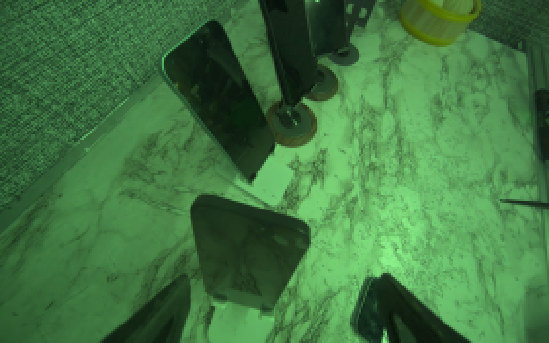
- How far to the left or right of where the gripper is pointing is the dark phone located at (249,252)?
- left: 2.0 cm
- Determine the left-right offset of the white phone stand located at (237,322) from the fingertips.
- left: 5.2 cm
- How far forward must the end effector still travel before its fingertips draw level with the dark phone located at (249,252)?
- approximately 3.0 cm
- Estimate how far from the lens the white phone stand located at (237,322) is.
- approximately 22.9 cm
